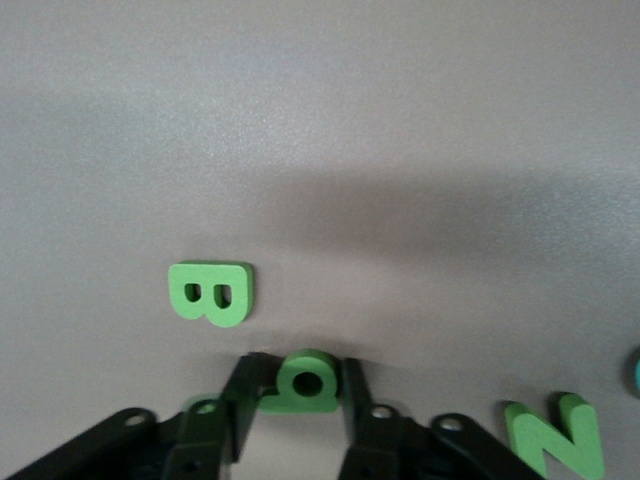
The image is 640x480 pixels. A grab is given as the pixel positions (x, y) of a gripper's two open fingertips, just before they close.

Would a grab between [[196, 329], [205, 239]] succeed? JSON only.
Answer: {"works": true}

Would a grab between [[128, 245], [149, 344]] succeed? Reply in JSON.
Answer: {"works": false, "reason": "misses"}

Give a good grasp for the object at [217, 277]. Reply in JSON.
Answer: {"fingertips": [[211, 231], [216, 346]]}

